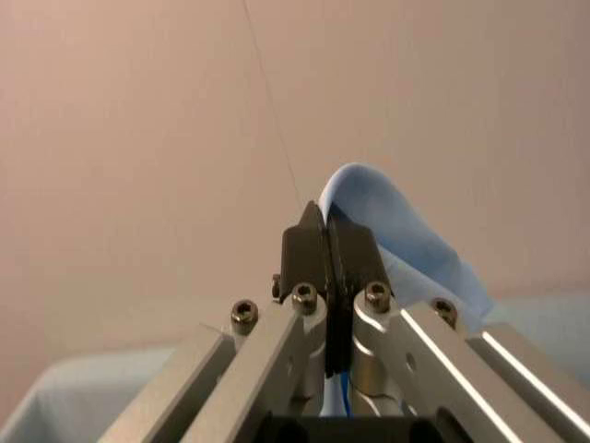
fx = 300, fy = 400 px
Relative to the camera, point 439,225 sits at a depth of 52.2 cm.
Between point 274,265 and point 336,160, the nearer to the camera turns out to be point 336,160.
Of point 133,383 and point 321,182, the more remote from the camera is point 133,383.
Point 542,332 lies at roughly 46.6 cm from the camera.
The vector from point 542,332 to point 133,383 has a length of 97.6 cm.
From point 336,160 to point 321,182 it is 4.5 cm.
